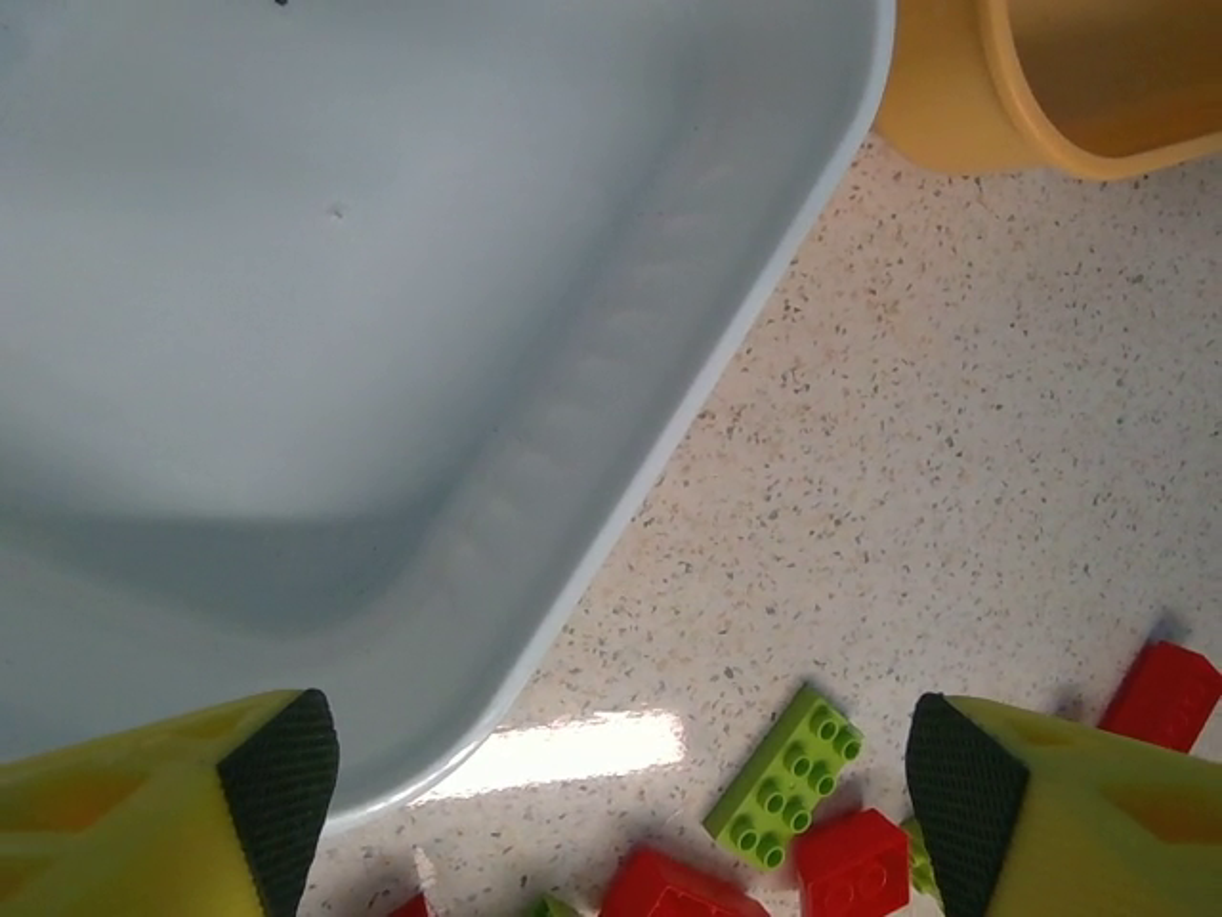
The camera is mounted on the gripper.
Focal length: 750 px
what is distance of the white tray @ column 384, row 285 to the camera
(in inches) ~7.6 in
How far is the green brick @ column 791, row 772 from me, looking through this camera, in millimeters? ~265 mm
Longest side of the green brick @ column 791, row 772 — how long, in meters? ~0.062 m
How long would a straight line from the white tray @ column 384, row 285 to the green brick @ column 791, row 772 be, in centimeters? ~21.3 cm
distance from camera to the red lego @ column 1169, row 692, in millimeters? ~346 mm
